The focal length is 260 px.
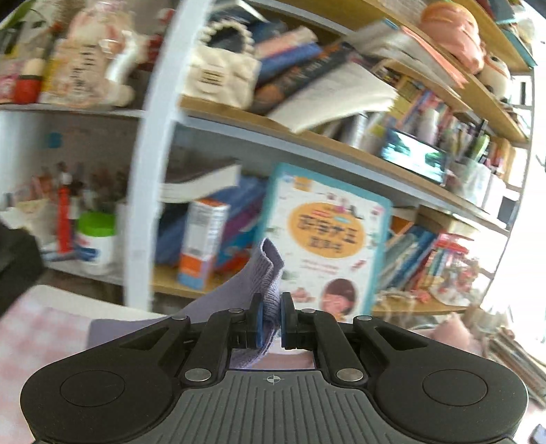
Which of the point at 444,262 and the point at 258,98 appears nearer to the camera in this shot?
the point at 258,98

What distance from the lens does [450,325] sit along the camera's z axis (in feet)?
1.463

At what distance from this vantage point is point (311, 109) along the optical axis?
0.321m

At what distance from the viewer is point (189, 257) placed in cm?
39.2

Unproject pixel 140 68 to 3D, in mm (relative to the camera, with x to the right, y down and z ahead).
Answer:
(-206, -242, 315)

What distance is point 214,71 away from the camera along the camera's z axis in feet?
1.029

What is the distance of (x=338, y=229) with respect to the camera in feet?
1.447

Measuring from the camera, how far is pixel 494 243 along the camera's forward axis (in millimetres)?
603

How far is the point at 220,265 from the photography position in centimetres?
46.5

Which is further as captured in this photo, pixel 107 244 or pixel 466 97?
pixel 466 97

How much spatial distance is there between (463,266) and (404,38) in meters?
0.610

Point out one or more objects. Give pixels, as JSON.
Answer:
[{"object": "pink checked cloth", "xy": [38, 343]}, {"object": "purple sleeve", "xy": [265, 270]}]

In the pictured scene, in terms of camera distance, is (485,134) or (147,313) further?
(485,134)

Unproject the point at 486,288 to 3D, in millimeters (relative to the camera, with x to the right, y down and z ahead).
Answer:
(675, 200, 591)

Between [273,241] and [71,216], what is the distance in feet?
1.429

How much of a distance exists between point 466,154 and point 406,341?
21.95 inches

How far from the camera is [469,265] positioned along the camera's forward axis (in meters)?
0.593

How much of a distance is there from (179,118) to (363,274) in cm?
40.8
